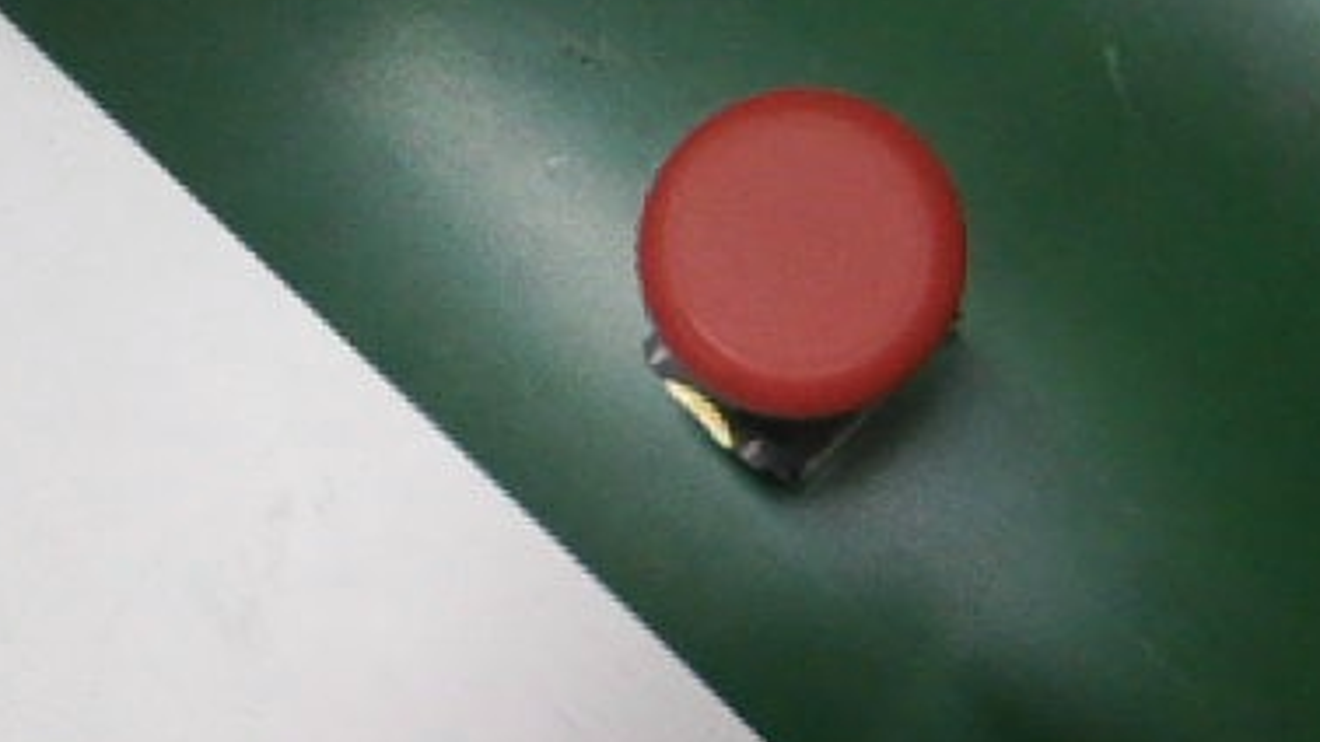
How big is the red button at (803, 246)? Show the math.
Real size ≈ 3.6 cm
Opposite edges: (803, 89), (803, 418)
Size in the image = 418 − 89 = 329 px
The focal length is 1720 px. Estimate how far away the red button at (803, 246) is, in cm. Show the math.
Distance = focal length × real size ÷ size in the image = 1720 × 3.6 ÷ 329 = 18.8 cm
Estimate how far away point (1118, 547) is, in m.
0.263
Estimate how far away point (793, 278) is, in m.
0.185
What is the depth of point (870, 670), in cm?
26.3
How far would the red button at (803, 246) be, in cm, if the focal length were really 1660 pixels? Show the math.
Distance = focal length × real size ÷ size in the image = 1660 × 3.6 ÷ 329 = 18.2 cm
